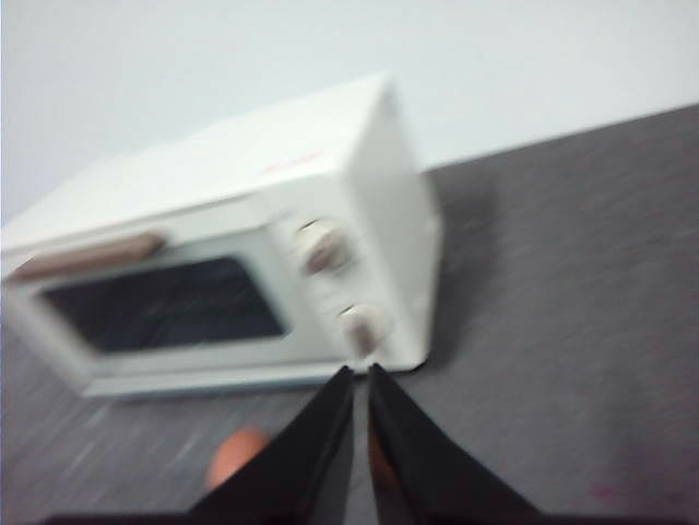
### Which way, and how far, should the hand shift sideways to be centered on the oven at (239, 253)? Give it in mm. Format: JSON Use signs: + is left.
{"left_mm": 86}

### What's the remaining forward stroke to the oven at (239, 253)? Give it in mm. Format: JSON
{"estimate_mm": 230}

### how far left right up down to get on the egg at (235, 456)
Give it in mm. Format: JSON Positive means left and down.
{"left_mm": 90, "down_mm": 190}

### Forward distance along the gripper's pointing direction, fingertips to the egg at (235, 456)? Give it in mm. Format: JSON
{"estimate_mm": 179}

